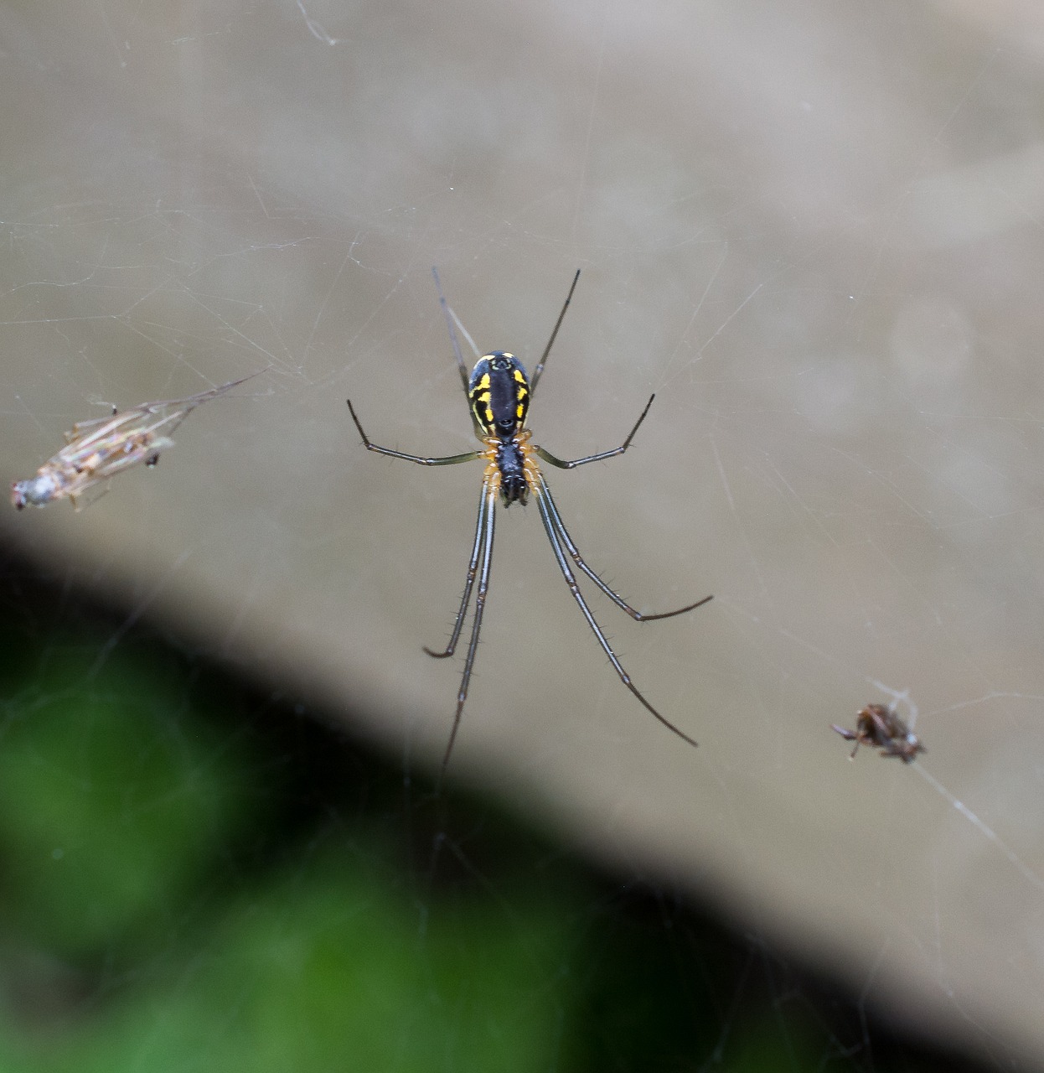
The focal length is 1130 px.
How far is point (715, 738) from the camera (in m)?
0.103
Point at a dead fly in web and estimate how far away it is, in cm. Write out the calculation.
Position in the image: (110, 448)
Edges: (13, 502), (262, 369)
Size in pixels = √((262 − 13)² + (502 − 369)²) = 282 px
True size ≈ 1.9 cm
Distance = focal length × true size ÷ size in pixels = 1130 × 1.9 ÷ 282 = 7.6 cm
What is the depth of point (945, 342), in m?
0.083
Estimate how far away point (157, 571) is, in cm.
10.9
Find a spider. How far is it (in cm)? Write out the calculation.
Position in the image: (515, 483)
Edges: (433, 268), (691, 744)
Size in pixels = √((691 − 433)² + (744 − 268)²) = 541 px
True size ≈ 4.4 cm
Distance = focal length × true size ÷ size in pixels = 1130 × 4.4 ÷ 541 = 9.2 cm
